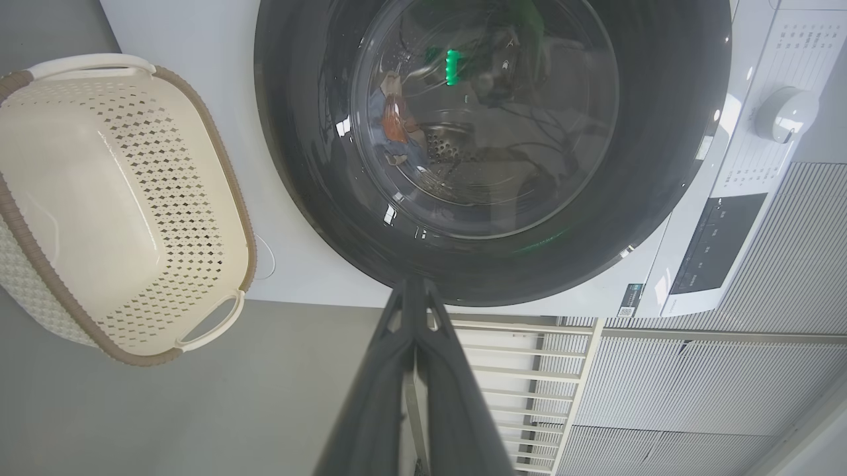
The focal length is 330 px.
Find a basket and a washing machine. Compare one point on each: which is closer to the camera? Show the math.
Basket: at (128, 246), depth ≈ 42.6 cm
Washing machine: at (525, 149), depth ≈ 38.7 cm
Depths: 38.7 < 42.6
Closer: washing machine
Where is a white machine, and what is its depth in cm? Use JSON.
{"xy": [669, 279], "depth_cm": 43.5}
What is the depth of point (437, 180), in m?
0.436
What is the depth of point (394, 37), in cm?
35.9
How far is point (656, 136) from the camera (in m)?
0.316
